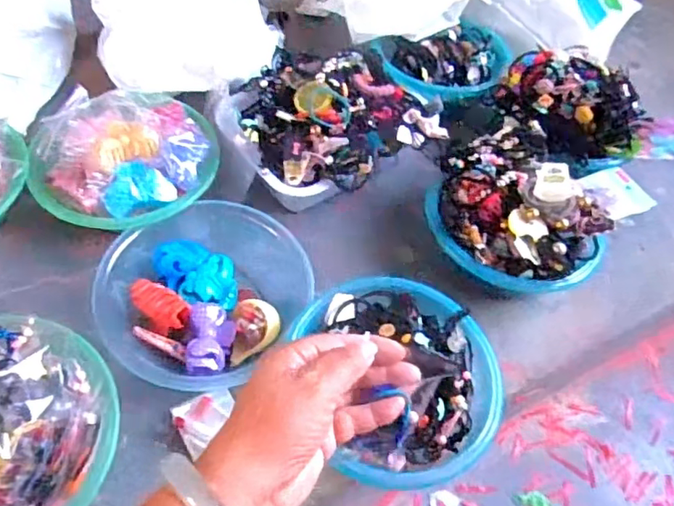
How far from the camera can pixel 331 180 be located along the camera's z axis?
2.477 ft

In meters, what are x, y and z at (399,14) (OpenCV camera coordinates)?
(0.102, -0.394, 0.947)

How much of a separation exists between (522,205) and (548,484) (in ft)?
1.32

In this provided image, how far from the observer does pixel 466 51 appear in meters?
0.96

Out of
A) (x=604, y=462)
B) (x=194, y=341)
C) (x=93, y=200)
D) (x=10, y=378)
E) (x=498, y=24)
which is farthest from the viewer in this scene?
(x=498, y=24)

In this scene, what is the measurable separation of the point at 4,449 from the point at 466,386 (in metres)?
0.44

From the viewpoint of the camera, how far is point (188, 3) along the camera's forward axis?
93.5 cm

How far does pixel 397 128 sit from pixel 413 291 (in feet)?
0.80

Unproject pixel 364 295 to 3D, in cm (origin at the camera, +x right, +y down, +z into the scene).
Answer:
(3.1, 4.8, 66.5)

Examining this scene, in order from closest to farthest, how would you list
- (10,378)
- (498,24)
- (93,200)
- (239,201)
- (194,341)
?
(10,378) < (194,341) < (93,200) < (239,201) < (498,24)

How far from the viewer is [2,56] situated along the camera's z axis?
0.85m

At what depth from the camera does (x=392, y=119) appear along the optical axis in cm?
78.6

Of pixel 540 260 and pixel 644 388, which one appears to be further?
pixel 644 388

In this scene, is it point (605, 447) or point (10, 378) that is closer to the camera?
point (10, 378)

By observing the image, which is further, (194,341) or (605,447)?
(605,447)

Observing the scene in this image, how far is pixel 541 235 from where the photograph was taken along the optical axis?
0.71m

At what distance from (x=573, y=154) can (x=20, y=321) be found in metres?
0.73

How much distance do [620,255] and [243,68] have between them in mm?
657

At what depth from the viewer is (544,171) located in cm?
74.2

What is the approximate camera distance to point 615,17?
105.6 centimetres

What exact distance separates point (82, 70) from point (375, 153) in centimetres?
53.0

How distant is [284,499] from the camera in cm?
30.7

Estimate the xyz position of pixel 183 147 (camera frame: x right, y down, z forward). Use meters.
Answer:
(-0.194, -0.134, 0.717)
